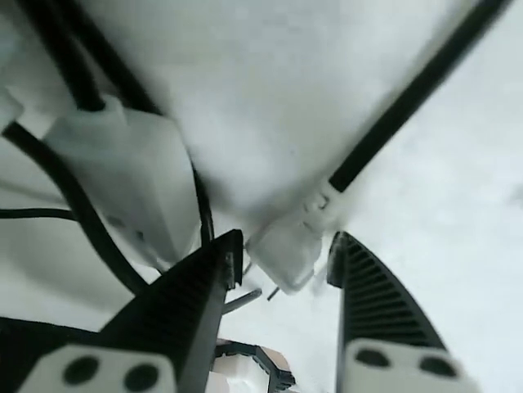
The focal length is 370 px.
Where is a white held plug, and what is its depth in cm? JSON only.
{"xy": [284, 252], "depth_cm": 11.7}
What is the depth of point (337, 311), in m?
0.171
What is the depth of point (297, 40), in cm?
7.4
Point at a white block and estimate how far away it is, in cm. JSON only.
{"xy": [135, 175], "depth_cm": 8.4}
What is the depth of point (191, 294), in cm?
9.9
